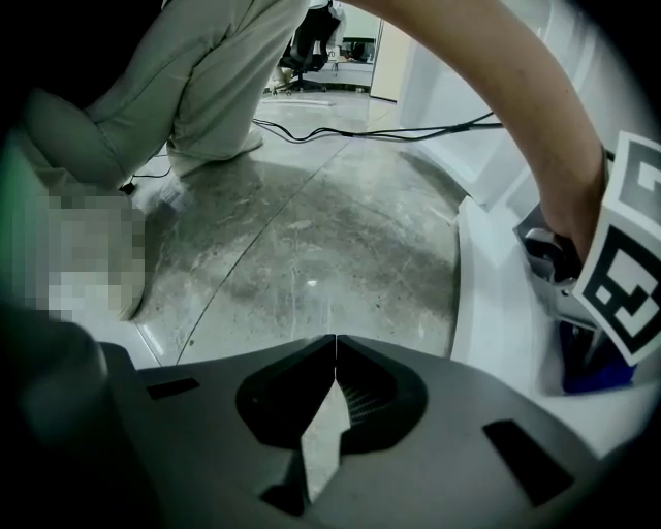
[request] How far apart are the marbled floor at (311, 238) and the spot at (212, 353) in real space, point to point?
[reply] about 176mm
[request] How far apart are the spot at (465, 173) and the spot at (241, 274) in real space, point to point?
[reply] about 369mm
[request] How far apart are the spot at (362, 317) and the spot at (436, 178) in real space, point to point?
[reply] about 362mm
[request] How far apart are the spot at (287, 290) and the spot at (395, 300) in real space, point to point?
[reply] about 118mm
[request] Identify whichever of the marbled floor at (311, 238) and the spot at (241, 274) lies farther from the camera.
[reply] the marbled floor at (311, 238)
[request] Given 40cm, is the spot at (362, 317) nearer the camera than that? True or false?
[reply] true
